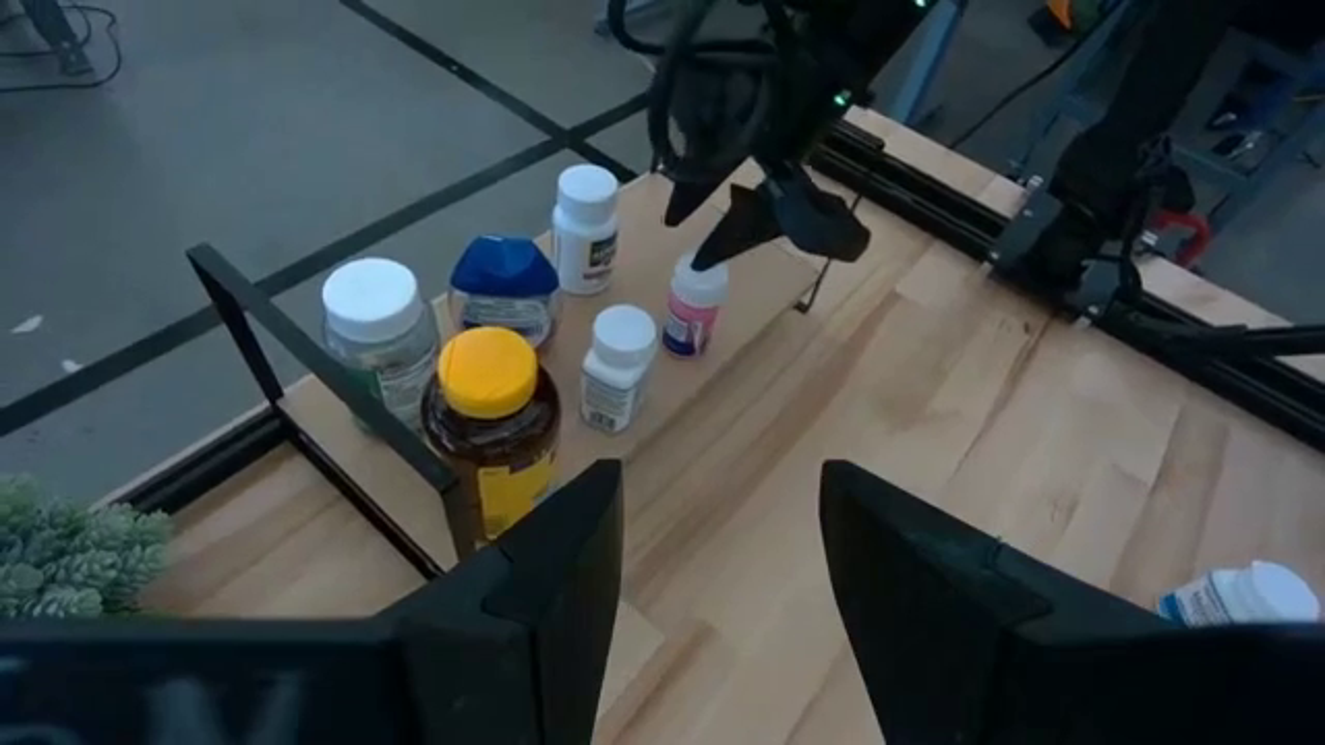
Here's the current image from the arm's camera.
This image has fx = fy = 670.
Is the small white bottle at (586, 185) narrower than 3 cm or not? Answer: nope
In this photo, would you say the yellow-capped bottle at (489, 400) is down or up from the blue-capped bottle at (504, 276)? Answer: down
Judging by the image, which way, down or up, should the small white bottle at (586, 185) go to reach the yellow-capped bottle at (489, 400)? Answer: down
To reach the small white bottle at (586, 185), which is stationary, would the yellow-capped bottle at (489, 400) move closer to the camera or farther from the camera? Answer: farther
